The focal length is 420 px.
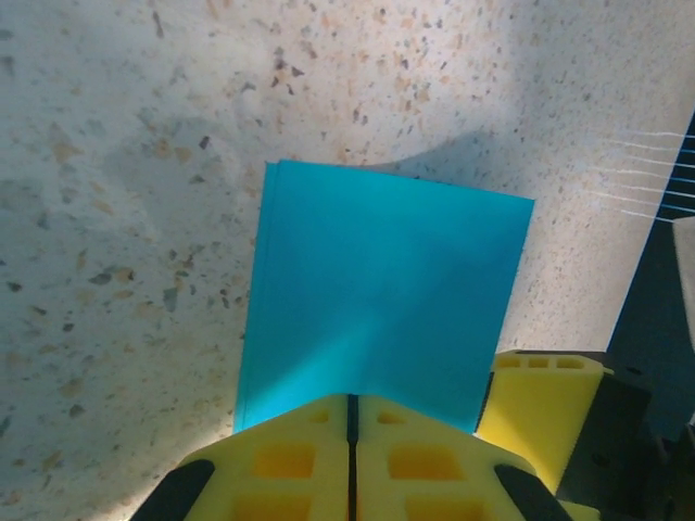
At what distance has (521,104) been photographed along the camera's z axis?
0.151 m

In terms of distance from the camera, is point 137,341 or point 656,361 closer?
point 137,341

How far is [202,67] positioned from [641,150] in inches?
14.49

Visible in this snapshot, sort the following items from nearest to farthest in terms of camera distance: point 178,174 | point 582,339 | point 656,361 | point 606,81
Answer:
point 178,174, point 606,81, point 582,339, point 656,361

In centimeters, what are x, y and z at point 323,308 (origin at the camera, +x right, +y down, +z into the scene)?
(-0.6, 1.1, 9.8)

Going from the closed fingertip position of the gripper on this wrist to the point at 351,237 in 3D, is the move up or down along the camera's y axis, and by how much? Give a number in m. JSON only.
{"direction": "up", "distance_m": 0.039}

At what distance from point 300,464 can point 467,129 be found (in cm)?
10.4

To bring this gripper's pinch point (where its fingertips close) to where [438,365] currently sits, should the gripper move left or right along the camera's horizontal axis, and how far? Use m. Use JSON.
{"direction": "right", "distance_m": 0.026}

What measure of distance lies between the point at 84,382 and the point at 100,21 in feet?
0.174

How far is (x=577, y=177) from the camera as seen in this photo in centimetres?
22.6

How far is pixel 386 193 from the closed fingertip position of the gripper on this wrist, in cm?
5.1

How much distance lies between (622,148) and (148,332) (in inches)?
12.39

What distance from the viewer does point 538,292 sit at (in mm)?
237

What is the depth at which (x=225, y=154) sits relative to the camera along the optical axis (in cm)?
7.3

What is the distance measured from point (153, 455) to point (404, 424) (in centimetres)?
4.9

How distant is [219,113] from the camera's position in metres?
0.070

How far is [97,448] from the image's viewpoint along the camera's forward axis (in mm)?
72

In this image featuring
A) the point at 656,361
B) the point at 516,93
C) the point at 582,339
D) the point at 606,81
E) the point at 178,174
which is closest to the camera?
the point at 178,174

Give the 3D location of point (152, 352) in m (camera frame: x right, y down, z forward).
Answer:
(-0.034, 0.016, 0.074)

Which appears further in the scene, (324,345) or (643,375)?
(643,375)

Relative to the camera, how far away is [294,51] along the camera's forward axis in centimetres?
7.7

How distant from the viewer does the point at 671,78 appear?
0.331 metres

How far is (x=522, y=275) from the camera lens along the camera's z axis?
209mm

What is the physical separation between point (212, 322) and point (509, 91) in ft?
0.399

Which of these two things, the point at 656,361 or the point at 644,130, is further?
the point at 656,361

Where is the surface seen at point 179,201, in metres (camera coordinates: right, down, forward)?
(-0.028, -0.010, 0.069)

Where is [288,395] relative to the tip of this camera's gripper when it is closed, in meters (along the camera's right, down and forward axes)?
(-0.015, -0.002, 0.007)
